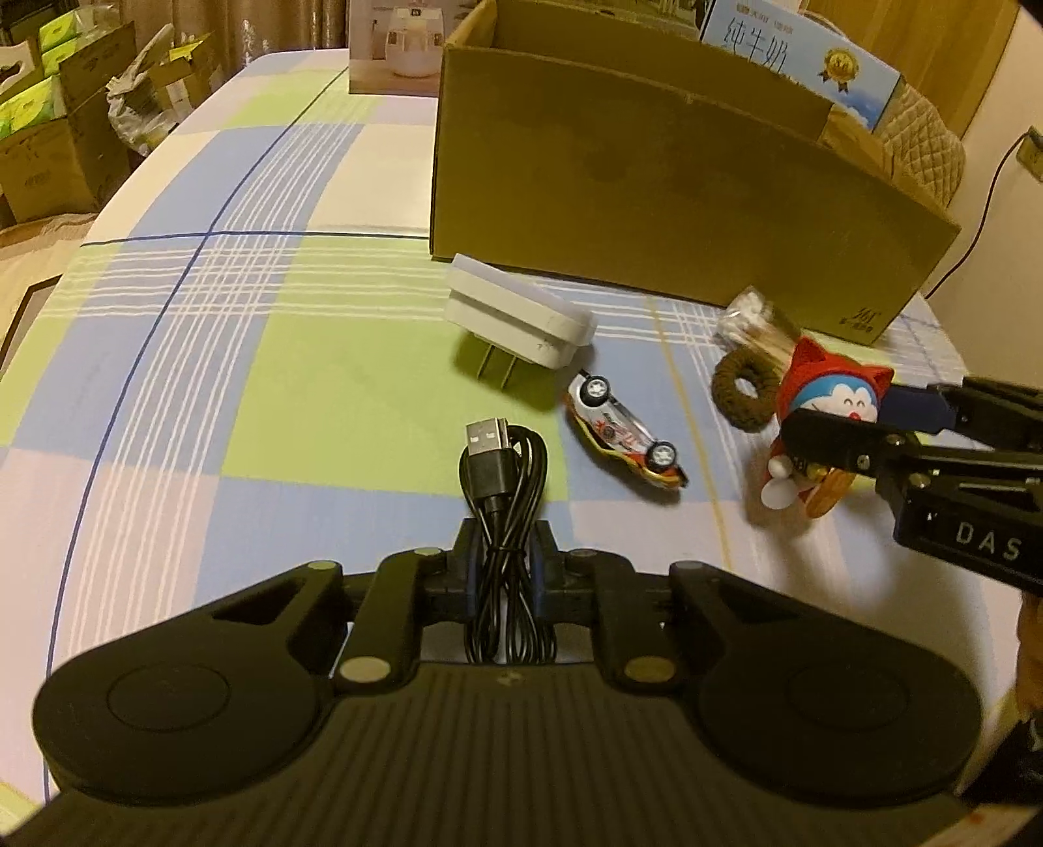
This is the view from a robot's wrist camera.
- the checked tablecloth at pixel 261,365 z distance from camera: 21.1 cm.
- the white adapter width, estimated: 2.9 cm.
